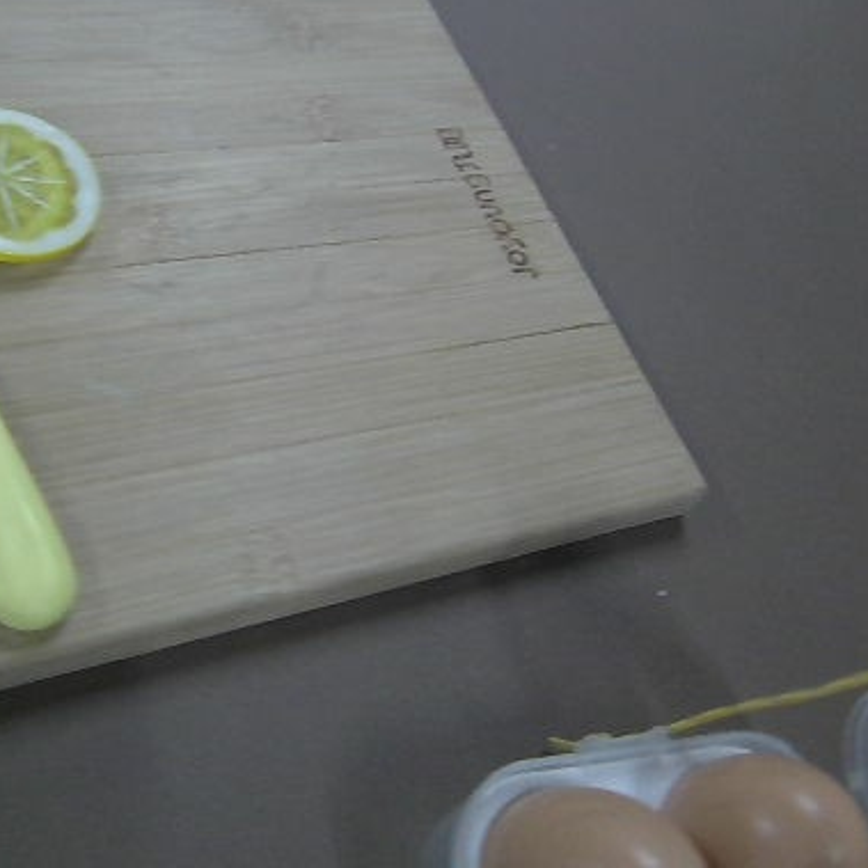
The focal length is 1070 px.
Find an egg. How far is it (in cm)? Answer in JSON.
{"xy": [557, 827], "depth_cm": 22.4}
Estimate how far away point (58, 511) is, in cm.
27.1
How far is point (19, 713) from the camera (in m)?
0.257
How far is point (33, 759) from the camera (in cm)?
25.2
